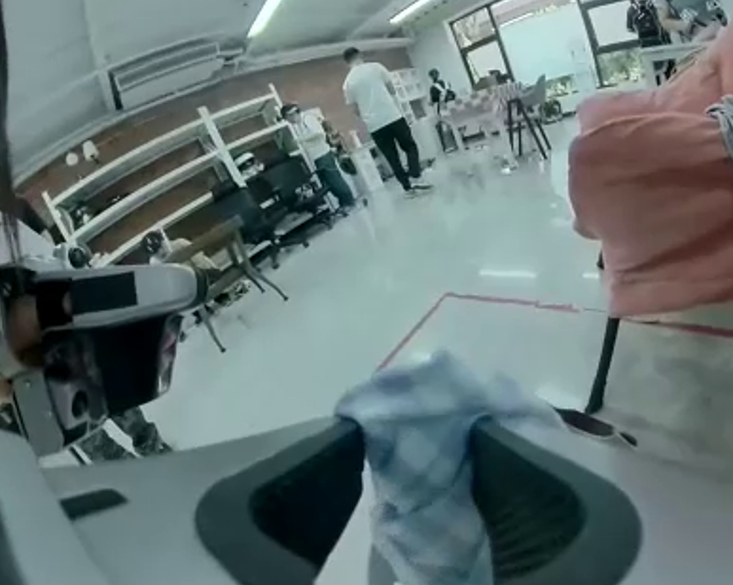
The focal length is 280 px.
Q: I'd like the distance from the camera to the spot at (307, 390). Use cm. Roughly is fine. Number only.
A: 113
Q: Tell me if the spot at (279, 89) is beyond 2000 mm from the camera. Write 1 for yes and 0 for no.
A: 1
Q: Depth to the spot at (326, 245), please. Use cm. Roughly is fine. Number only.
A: 291
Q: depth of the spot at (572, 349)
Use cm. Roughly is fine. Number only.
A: 67
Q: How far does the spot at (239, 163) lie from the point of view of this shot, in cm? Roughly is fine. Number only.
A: 339
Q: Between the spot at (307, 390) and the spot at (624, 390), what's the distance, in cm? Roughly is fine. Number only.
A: 107
